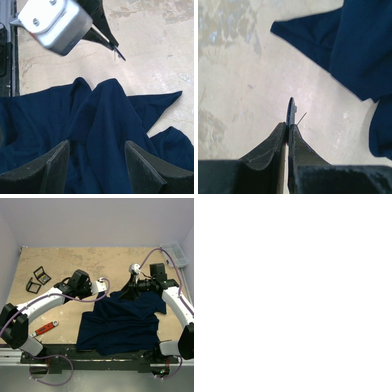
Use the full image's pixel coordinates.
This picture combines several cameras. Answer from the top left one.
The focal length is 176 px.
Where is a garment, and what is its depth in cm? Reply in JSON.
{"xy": [103, 112], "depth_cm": 25.5}
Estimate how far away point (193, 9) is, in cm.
42.7
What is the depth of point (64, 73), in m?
0.438
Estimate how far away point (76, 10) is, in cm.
12.4
